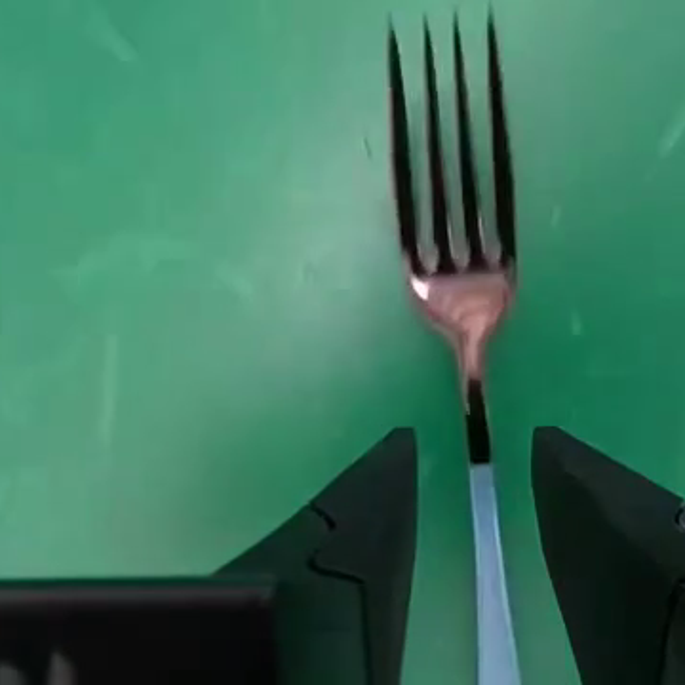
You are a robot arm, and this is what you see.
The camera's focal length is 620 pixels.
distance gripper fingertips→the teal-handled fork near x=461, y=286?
Something like 1.3 inches.

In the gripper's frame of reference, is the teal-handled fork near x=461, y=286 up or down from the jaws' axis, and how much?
The gripper should go 1.0 inches up.

